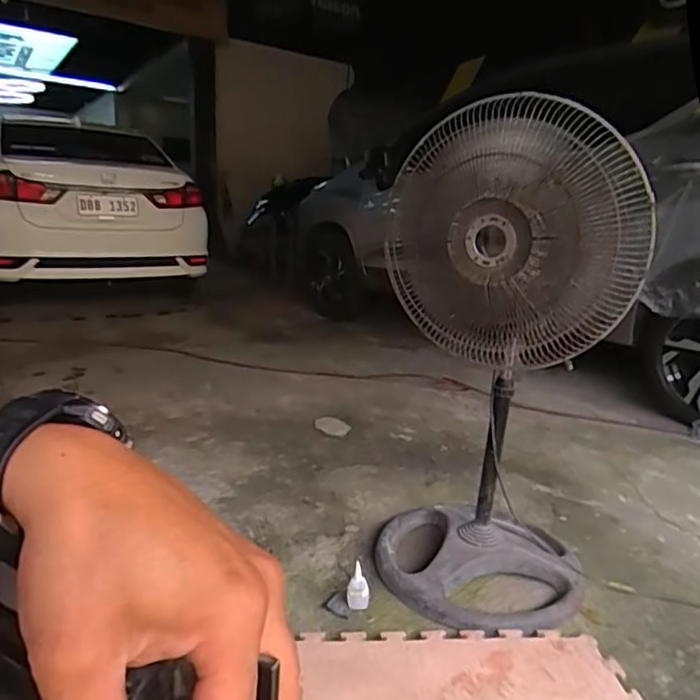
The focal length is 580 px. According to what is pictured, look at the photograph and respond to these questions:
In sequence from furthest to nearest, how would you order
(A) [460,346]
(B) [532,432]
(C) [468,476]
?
1. (B) [532,432]
2. (C) [468,476]
3. (A) [460,346]

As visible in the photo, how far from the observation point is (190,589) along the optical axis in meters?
0.20

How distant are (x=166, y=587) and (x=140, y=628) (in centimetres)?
1.6

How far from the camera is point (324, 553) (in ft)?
4.76

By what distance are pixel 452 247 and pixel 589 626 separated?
2.790 ft

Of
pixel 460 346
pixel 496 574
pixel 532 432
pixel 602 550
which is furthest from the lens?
pixel 532 432

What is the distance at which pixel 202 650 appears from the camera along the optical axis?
201 millimetres

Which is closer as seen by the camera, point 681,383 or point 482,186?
point 482,186

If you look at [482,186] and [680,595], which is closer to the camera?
[482,186]

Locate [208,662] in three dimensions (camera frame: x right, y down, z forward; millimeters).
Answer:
(-49, 108, 201)

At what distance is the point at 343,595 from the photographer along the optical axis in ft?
4.21

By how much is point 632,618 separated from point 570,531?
353mm

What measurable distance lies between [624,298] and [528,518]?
0.86 metres

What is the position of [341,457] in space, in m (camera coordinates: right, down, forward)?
(-0.031, 0.373, 2.026)

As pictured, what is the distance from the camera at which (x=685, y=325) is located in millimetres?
2456

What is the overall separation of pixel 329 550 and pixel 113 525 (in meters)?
1.34

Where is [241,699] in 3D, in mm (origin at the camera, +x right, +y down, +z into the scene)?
(-38, 121, 202)

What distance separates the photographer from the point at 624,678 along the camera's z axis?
106.8 centimetres

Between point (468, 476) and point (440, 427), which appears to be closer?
point (468, 476)

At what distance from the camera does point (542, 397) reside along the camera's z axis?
2.70 metres

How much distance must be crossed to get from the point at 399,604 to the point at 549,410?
5.083 ft

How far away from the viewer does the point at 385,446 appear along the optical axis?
213.1cm

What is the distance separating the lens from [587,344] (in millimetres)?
1067
